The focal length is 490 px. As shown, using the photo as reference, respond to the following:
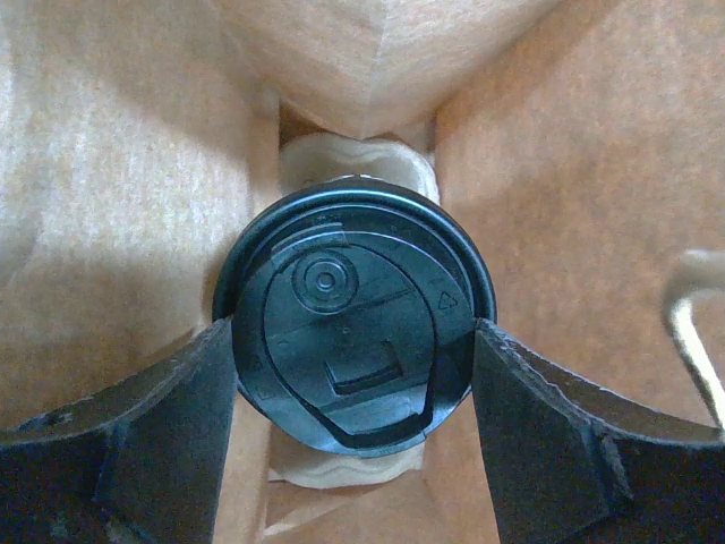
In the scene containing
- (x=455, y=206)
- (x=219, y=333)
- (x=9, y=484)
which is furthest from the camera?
(x=455, y=206)

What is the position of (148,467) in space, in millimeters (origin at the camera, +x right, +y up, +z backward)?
(-35, -32, -79)

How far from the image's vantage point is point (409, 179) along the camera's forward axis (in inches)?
11.50

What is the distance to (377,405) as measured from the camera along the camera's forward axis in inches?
5.70

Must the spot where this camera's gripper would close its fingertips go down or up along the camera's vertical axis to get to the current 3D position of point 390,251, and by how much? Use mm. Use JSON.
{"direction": "up", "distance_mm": 23}

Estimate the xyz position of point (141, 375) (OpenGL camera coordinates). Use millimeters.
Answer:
(-44, -21, -97)

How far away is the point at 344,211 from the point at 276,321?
3.7 centimetres

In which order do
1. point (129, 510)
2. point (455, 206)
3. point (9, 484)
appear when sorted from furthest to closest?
point (455, 206), point (129, 510), point (9, 484)

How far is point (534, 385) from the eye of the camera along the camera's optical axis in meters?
0.092

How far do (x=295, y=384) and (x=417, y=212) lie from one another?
2.41 inches

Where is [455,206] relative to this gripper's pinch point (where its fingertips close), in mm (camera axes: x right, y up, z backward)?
(54, 54, -124)

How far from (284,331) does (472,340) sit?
53 millimetres

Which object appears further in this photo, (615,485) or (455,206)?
(455,206)

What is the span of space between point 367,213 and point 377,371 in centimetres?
4.6

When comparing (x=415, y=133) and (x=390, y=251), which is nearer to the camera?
(x=390, y=251)

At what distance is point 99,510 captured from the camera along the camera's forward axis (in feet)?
0.211

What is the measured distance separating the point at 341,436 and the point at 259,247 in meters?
0.061

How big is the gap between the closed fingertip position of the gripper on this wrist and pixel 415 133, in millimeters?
184

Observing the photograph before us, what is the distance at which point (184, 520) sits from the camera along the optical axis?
94 mm

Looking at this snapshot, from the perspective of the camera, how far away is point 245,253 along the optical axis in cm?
13.9

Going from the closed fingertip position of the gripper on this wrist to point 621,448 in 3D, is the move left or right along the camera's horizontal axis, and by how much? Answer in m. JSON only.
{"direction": "right", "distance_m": 0.034}

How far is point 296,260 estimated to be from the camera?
0.441 ft

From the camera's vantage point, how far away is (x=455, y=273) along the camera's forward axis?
0.448ft

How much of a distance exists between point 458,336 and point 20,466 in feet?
0.356

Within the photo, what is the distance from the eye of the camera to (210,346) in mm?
116

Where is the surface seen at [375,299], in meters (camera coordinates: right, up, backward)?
(0.004, -0.008, -0.138)

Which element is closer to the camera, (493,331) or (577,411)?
(577,411)
